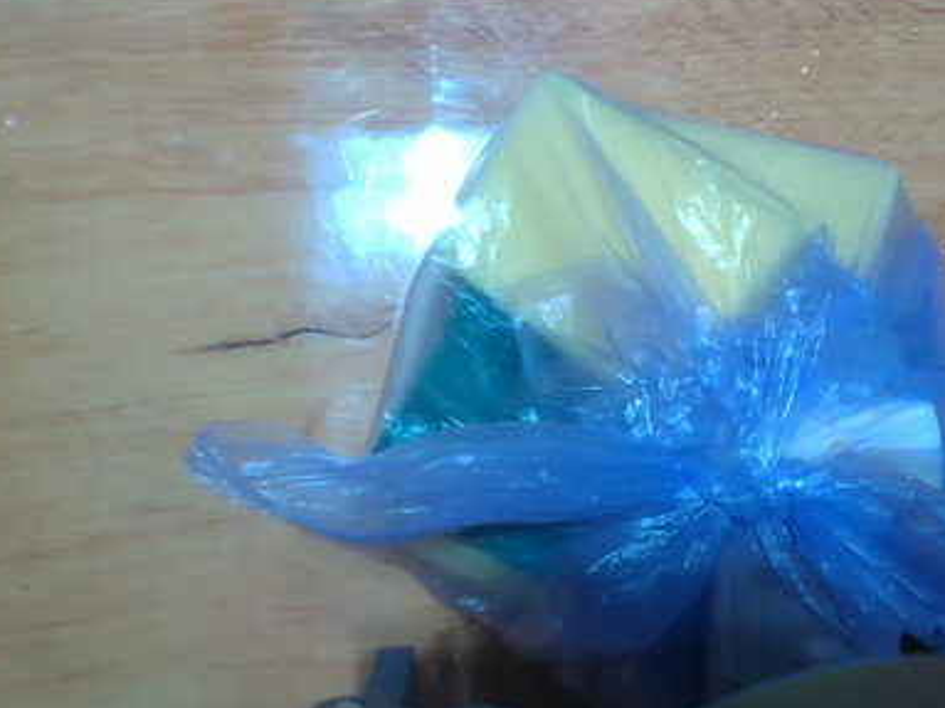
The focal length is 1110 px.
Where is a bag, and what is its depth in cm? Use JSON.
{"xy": [694, 474], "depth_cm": 31.6}
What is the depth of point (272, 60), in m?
0.43
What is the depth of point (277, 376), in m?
0.43
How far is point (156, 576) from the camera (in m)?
0.43
